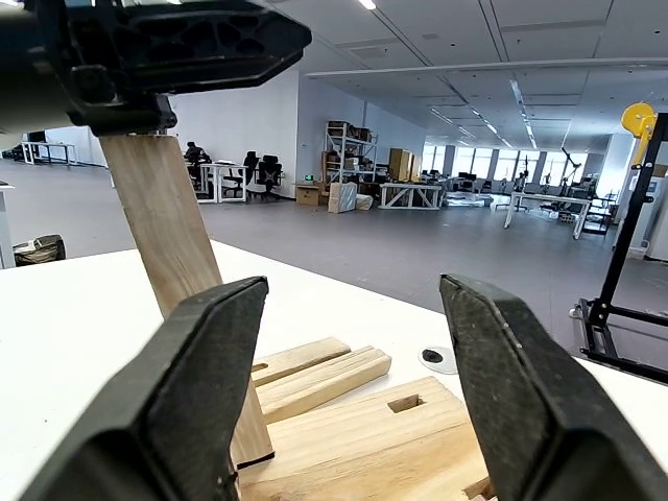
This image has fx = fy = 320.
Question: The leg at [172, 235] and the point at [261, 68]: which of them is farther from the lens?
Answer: The leg at [172, 235].

